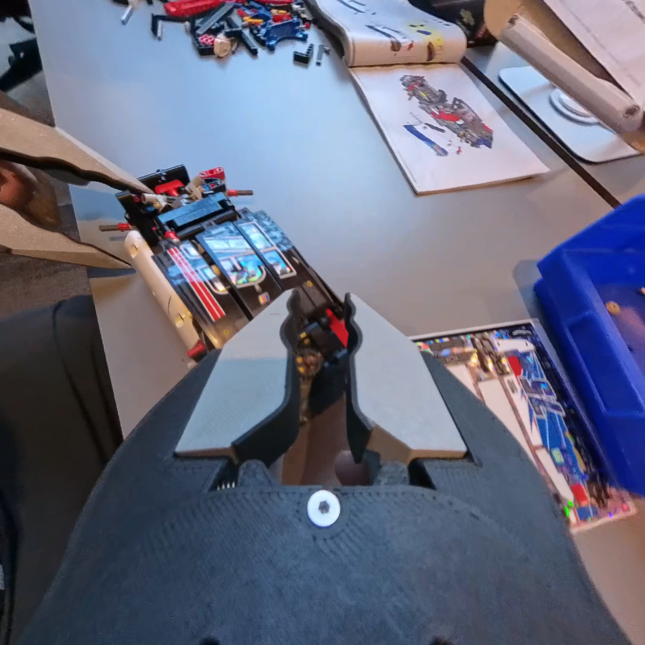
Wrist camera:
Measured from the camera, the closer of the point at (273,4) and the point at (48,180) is the point at (273,4).
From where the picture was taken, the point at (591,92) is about 0.31 m away.
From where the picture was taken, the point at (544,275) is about 0.25 m away.
